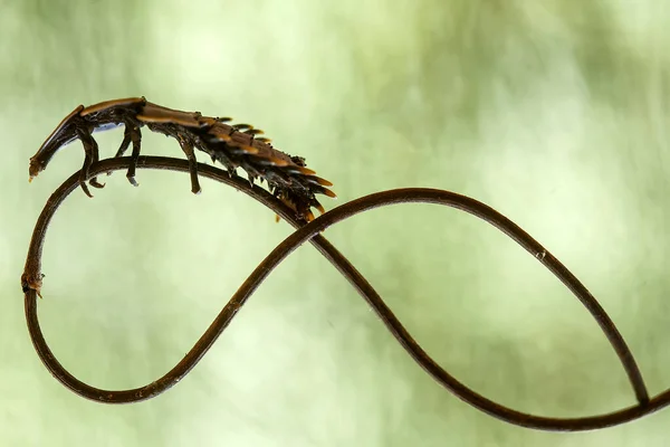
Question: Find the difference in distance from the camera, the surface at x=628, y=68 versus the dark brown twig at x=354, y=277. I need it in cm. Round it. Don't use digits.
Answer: Five centimetres

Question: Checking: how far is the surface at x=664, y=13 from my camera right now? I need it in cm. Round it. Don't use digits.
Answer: Twenty centimetres

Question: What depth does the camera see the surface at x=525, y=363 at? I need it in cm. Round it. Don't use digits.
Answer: Nineteen centimetres

